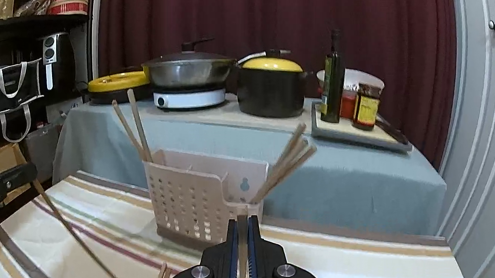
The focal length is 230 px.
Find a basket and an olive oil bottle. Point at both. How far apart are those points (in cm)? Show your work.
Basket: at (196, 191), depth ≈ 31.8 cm
Olive oil bottle: at (334, 64), depth ≈ 54.4 cm
Offset in the image plane ≈ 44.4 cm
Depth offset = 54.4 − 31.8 = 22.6 cm
Total distance = √(offset in the image plane² + depth offset²) = √(44.4² + 22.6²) = 49.8 cm
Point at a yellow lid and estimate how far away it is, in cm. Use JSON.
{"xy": [262, 62], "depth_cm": 61.8}
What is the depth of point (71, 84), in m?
0.851
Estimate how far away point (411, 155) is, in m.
0.512
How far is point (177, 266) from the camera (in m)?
0.333
